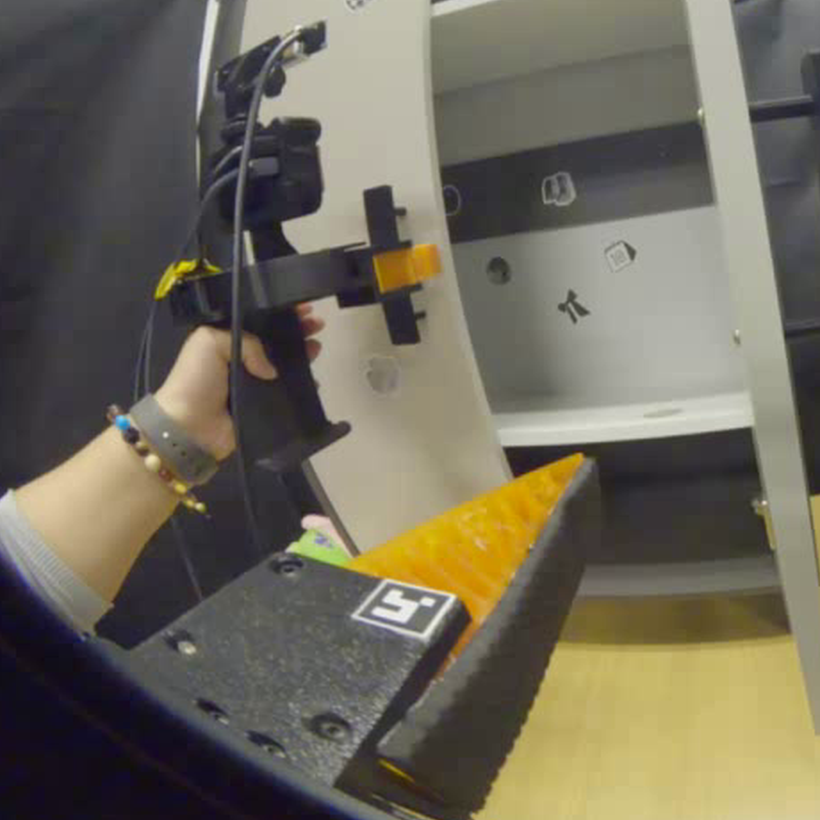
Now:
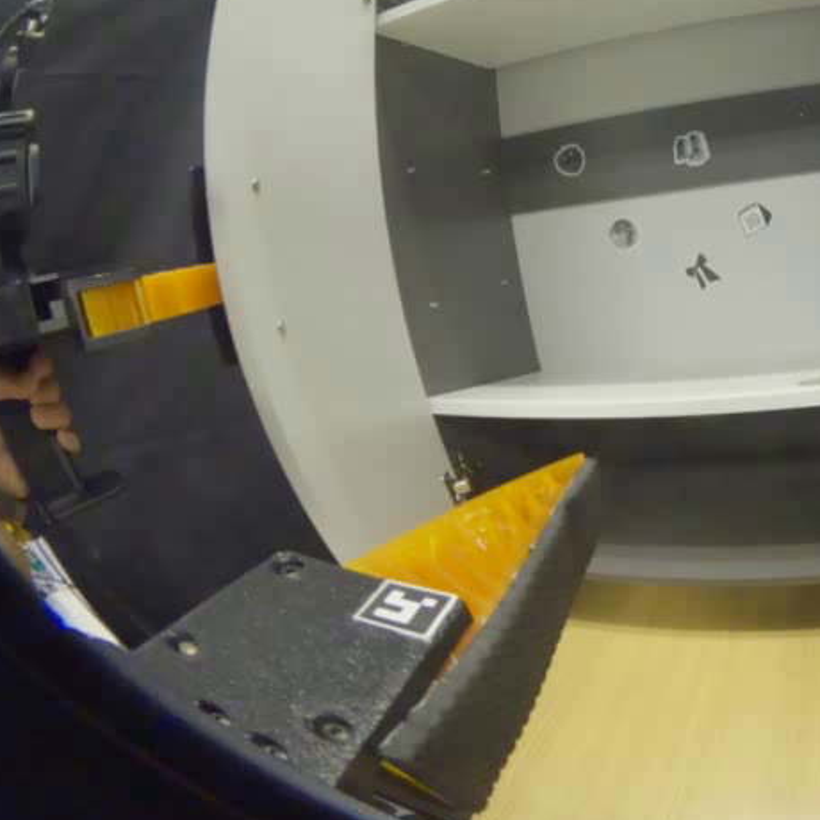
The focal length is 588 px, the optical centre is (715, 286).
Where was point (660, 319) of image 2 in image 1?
[533, 353]
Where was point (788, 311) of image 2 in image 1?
[656, 343]
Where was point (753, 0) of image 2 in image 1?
[614, 43]
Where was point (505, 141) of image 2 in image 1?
hidden
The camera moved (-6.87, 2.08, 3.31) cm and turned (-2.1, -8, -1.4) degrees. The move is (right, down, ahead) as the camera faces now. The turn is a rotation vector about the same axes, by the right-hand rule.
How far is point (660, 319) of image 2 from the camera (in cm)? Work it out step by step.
In image 1: (533, 353)
Lens distortion: too large to triangulate
Depth by eye ≈ 80.3 cm
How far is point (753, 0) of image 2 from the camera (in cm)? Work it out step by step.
In image 1: (614, 43)
Lens distortion: too large to triangulate
Depth by eye ≈ 62.9 cm
